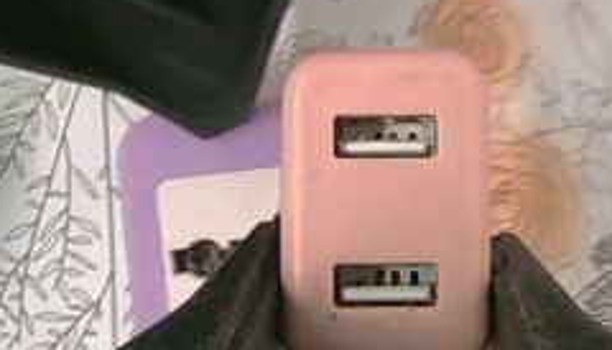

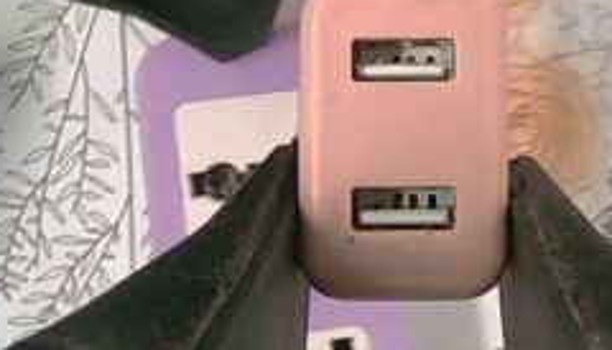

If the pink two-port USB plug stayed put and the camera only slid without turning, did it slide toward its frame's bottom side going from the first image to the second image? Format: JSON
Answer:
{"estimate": "yes"}
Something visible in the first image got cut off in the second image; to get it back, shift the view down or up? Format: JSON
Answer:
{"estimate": "up"}
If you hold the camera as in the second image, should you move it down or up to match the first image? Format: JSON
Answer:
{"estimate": "up"}
